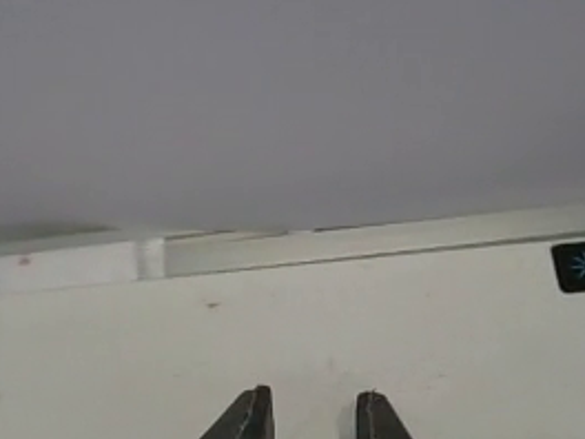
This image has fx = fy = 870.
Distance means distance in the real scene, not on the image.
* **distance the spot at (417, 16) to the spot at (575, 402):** 0.227 m.
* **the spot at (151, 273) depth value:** 0.548 m.
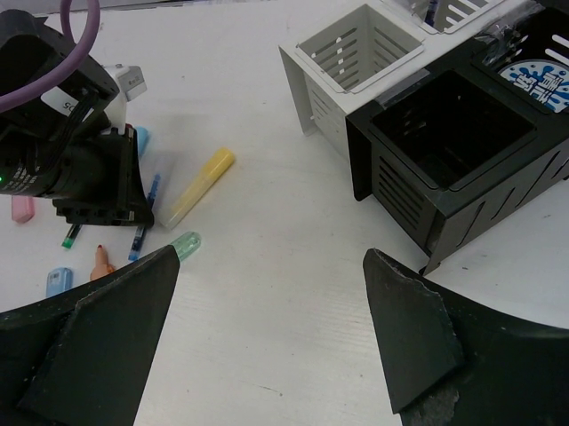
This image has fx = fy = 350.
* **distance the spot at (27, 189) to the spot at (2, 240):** 0.292 m.
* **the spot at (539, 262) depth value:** 0.305 m.
